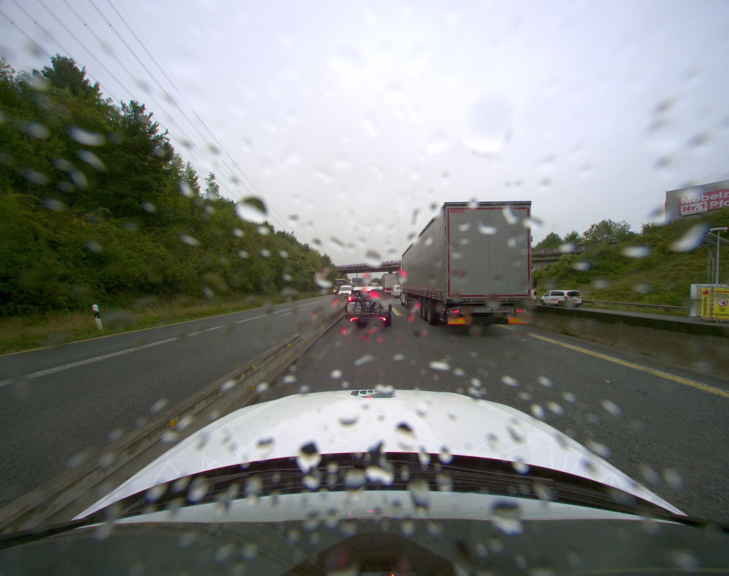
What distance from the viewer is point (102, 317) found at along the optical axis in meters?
11.9

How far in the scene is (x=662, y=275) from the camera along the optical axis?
30.6 metres

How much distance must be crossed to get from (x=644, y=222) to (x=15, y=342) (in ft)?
271

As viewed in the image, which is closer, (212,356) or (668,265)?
(212,356)

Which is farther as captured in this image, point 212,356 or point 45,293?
point 45,293

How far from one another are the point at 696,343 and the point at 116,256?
20.6 m

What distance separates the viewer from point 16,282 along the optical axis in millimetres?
9297

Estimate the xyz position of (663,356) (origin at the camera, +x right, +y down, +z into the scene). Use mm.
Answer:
(6059, 1423, 5625)

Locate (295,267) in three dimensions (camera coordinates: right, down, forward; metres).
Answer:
(-13.25, -3.44, 48.89)

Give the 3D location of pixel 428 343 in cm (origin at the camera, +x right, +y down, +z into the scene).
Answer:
(172, 165, 796)

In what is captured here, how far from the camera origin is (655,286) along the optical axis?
2910cm

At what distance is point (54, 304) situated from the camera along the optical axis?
1073 cm

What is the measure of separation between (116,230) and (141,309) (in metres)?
4.64

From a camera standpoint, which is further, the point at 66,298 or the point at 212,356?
the point at 66,298

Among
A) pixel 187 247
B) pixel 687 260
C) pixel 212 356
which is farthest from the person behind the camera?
pixel 687 260

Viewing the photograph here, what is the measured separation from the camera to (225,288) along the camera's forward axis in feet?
74.2

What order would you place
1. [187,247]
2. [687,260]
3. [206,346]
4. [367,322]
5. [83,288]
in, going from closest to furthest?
[206,346], [367,322], [83,288], [187,247], [687,260]

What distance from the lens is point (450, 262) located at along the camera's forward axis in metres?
7.98

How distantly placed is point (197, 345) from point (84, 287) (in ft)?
31.2

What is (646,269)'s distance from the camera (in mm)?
34104

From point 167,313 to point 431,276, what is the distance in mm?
13175

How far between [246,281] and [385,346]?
21.7 metres

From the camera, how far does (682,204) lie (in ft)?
208
